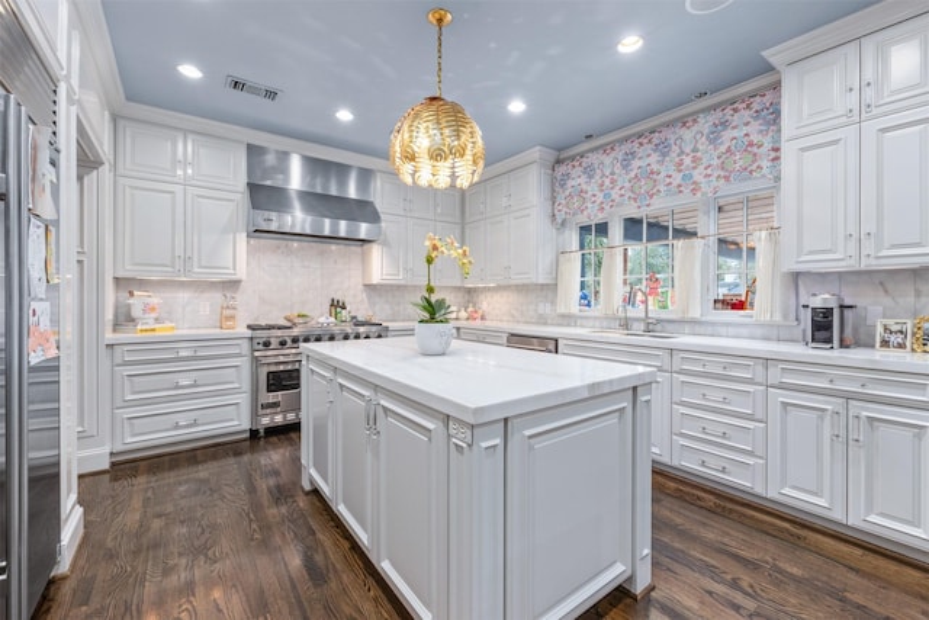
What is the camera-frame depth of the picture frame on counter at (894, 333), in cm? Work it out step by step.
Opposite edges: (875, 335), (912, 335)
Actual size parallel to the image plane ≈ 19.5 cm
Size in the image = 912 − 875 = 37 px
Focal length ≈ 430 px
Distance = focal length × actual size / size in the image = 430 × 19.5 / 37 = 226.6 cm
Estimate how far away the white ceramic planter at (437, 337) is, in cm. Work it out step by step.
Opposite edges: (415, 333), (455, 333)
Actual size parallel to the image plane ≈ 19.9 cm
Size in the image = 455 − 415 = 40 px
Distance = focal length × actual size / size in the image = 430 × 19.9 / 40 = 213.9 cm
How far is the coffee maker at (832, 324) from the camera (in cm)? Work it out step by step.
Opposite edges: (828, 293), (828, 349)
Actual size parallel to the image plane ≈ 30.9 cm
Size in the image = 349 − 293 = 56 px
Distance = focal length × actual size / size in the image = 430 × 30.9 / 56 = 237.3 cm
